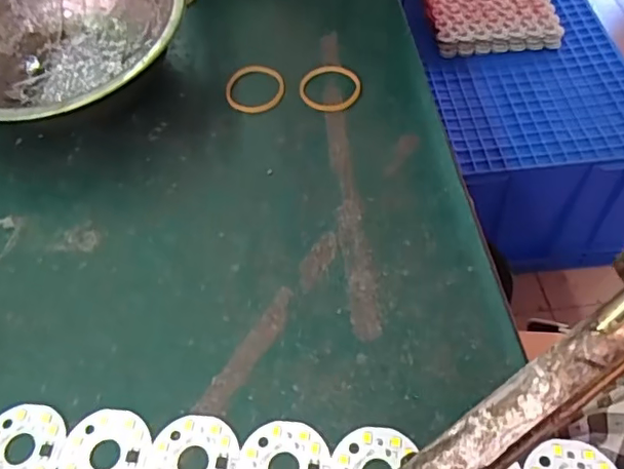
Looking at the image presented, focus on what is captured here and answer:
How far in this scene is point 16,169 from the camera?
28.1 centimetres

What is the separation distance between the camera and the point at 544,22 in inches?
40.55

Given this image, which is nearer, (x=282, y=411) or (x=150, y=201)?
(x=282, y=411)

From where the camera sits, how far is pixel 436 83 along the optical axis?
100.1 cm

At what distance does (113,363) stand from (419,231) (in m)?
0.134

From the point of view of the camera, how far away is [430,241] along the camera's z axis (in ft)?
0.788

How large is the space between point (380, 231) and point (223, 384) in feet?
0.297

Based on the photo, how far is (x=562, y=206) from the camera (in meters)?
0.941

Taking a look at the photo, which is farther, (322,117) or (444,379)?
(322,117)

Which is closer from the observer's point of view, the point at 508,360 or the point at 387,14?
the point at 508,360

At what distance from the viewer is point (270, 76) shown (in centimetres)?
30.7

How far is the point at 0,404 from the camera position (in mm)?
210

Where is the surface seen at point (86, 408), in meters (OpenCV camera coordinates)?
(-0.081, 0.063, 0.207)

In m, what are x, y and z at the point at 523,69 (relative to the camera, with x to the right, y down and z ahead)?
(0.374, -0.292, 1.008)

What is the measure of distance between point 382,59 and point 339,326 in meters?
0.157

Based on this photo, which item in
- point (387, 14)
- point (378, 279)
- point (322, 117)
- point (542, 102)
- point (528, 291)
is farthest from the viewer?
point (528, 291)

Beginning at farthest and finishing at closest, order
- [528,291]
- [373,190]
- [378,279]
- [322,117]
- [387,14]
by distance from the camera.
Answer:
[528,291], [387,14], [322,117], [373,190], [378,279]

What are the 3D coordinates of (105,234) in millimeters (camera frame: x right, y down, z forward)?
(-91, 0, 253)

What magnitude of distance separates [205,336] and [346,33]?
189mm

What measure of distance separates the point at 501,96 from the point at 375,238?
82.3cm

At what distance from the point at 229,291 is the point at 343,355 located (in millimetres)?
53

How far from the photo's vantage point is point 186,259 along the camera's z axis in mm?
242

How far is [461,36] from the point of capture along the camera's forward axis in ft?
3.348
